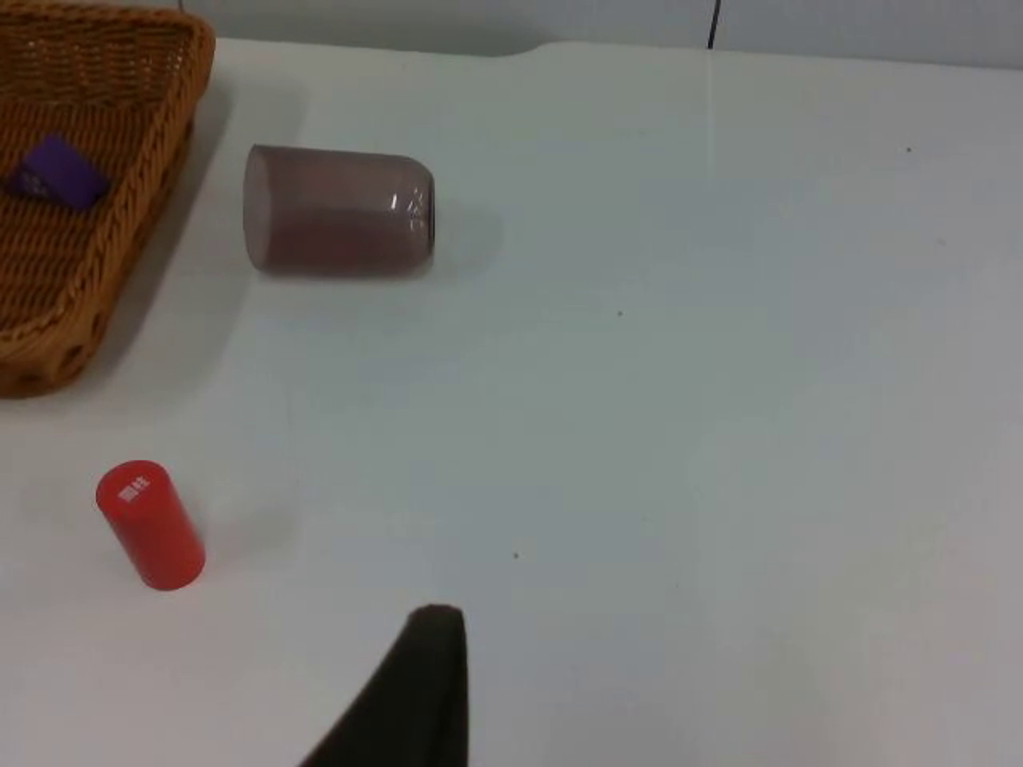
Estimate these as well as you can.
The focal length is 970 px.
> If a divider is placed between the translucent purple cup and the red cylinder at (x=147, y=523), on which side of it in the image does the red cylinder at (x=147, y=523) end up, left or right?
A. right B. left
B. left
> If the camera focused exactly on the purple triangular block at (x=55, y=166), would the red cylinder at (x=147, y=523) be blurred because it lies in front of the focus or behind the focus?
A. behind the focus B. in front of the focus
B. in front of the focus
> If a robot that mixes up left and right were told to grab the one on the left in this view, which of the translucent purple cup or the red cylinder at (x=147, y=523) would it grab?
A. the translucent purple cup B. the red cylinder
A. the translucent purple cup
> If an editor dragged the two together until they overlapped, respecting occlusion by depth, which of the purple triangular block at (x=55, y=166) or the red cylinder at (x=147, y=523) would get covered?
A. the purple triangular block B. the red cylinder
A. the purple triangular block
